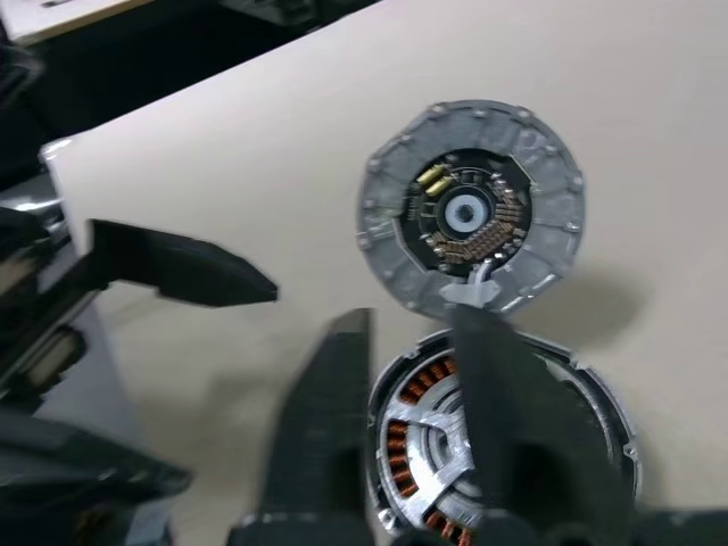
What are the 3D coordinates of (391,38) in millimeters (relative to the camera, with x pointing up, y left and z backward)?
(253, -35, -478)

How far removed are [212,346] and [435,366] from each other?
0.14m

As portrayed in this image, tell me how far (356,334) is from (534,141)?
0.10 meters

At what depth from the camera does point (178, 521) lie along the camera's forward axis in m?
0.18

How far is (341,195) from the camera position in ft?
1.01

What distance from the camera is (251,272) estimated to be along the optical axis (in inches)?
6.50

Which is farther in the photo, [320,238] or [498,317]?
[320,238]

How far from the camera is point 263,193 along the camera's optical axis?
329mm

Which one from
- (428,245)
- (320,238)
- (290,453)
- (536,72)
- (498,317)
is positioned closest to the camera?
(290,453)

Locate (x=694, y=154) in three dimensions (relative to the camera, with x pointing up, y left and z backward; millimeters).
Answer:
(73, -205, -270)

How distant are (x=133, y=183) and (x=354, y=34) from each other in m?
0.30

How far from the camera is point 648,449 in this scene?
0.556 ft

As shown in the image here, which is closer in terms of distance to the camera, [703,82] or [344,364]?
[344,364]

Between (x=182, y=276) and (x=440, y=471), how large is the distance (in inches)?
4.50

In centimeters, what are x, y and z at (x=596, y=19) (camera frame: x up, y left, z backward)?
(23.6, -22.1, -41.1)

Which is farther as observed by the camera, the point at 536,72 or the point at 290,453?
the point at 536,72

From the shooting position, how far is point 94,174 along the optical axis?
40.9 centimetres

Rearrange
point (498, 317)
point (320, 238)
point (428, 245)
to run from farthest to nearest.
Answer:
point (320, 238)
point (428, 245)
point (498, 317)

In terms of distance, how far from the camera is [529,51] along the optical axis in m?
0.40

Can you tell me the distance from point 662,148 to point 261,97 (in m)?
0.35

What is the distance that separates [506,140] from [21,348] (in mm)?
174

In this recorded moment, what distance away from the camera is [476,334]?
3.38 inches

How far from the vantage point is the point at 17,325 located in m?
0.14
